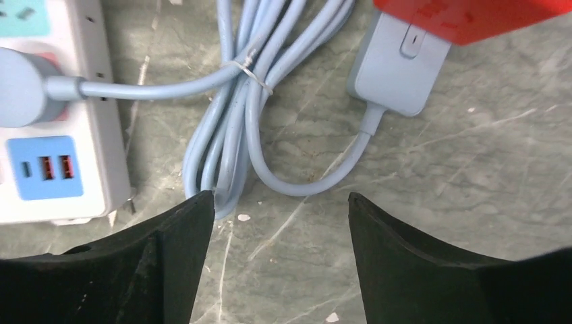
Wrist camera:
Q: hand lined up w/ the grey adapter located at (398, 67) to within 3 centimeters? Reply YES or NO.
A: NO
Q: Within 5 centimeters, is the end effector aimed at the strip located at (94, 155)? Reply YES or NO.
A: NO
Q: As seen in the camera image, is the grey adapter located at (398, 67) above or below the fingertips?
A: above
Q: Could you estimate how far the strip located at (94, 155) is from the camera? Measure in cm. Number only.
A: 15.8
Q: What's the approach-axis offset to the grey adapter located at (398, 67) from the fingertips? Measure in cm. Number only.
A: 6.2
